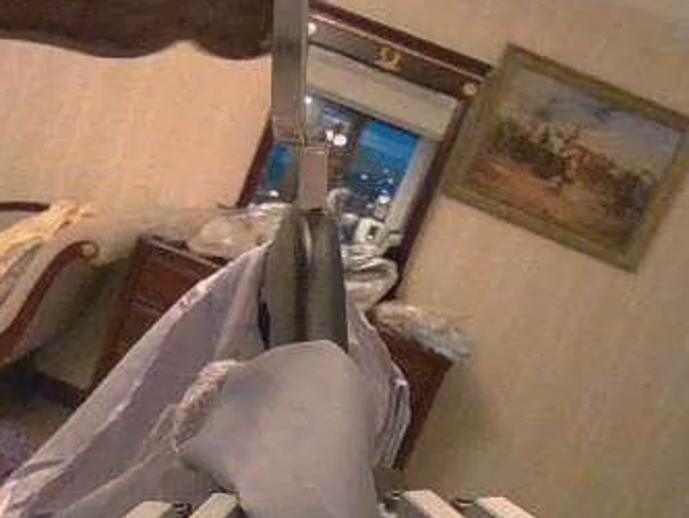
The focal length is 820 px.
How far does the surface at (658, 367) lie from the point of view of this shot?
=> approx. 342.8 cm
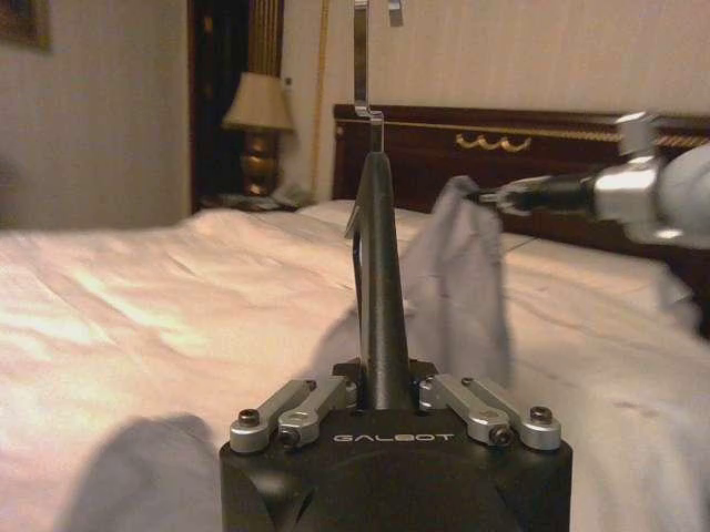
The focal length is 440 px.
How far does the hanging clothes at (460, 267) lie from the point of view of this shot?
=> approx. 61.3 cm
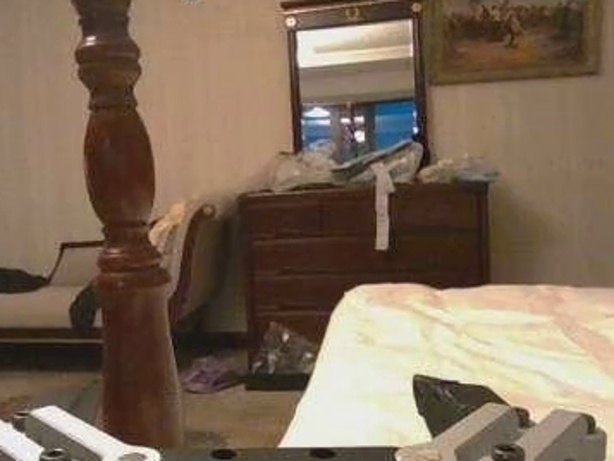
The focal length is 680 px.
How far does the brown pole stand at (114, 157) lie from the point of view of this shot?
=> approx. 74.2 cm
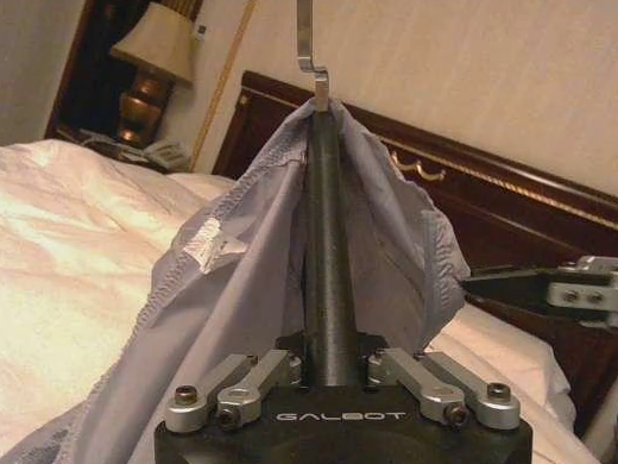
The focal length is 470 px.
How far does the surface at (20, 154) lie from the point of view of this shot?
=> approx. 152.2 cm
